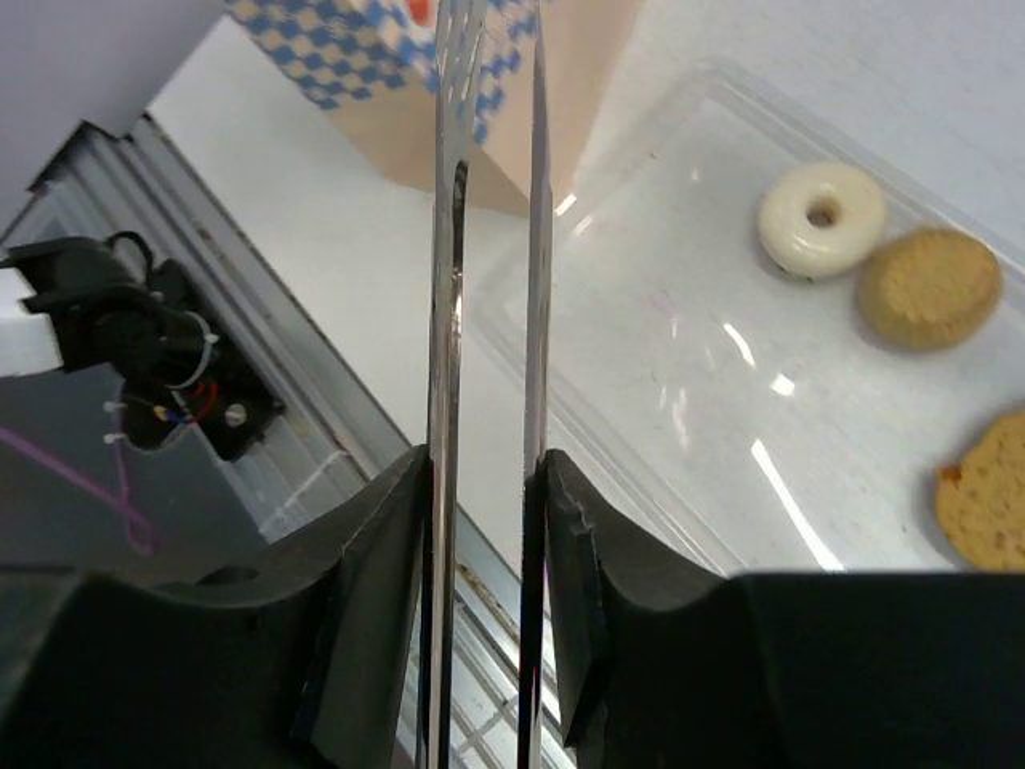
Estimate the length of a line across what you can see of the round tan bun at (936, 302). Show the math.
True span ≈ 6.4 cm
Edge pixels: (903, 235), (957, 343)
Apparent span = √((957 - 903)² + (343 - 235)²) = 121 px
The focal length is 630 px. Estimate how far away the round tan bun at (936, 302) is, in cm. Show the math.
Distance = focal length · true span / apparent span = 630 · 6.4 / 121 = 33.3 cm
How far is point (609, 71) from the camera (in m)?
0.449
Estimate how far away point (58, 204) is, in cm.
64.5
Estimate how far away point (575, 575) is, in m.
0.081
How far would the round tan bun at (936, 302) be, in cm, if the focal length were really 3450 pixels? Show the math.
Distance = focal length · true span / apparent span = 3450 · 6.4 / 121 = 182.5 cm
